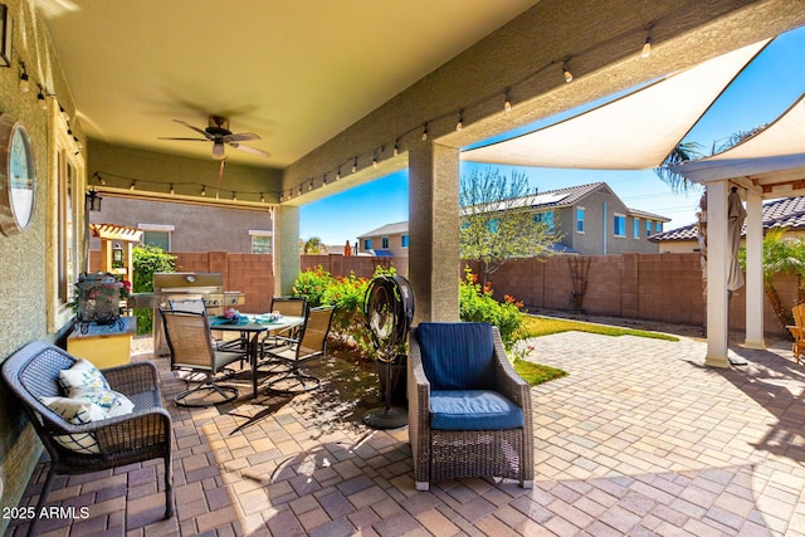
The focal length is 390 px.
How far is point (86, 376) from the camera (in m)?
2.494
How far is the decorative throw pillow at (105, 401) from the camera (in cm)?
238.1
